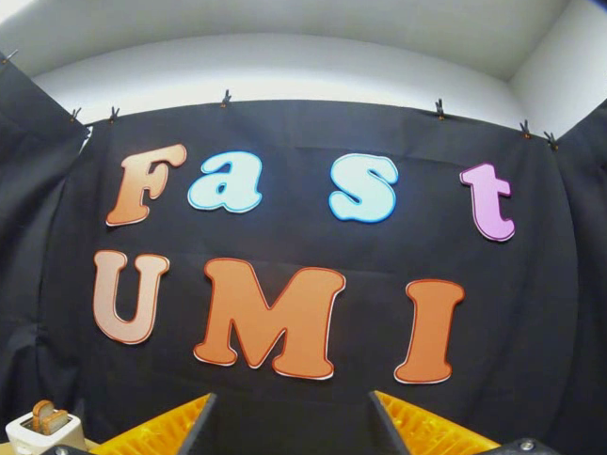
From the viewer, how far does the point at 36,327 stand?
72.0cm

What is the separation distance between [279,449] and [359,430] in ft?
0.703

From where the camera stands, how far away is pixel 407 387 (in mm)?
614

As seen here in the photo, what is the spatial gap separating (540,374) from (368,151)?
896 mm

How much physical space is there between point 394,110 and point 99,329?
1233 millimetres

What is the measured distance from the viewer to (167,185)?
89.3cm

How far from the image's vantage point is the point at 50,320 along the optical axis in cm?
75.9

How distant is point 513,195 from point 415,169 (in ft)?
1.073

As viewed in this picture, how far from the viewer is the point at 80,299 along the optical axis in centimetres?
79.0

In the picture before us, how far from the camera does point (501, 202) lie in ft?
2.537

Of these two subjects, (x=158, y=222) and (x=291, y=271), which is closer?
(x=291, y=271)

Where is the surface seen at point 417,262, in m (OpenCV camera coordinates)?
(0.283, 0.093, 0.724)

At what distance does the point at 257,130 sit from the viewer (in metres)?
0.932

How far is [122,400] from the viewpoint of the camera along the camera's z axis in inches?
25.99

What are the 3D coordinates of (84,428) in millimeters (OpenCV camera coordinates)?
(-770, 756, 630)

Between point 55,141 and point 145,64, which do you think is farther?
point 145,64

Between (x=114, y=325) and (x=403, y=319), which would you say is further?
(x=114, y=325)

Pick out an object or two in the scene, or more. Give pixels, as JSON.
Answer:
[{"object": "white toaster", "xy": [36, 438]}]
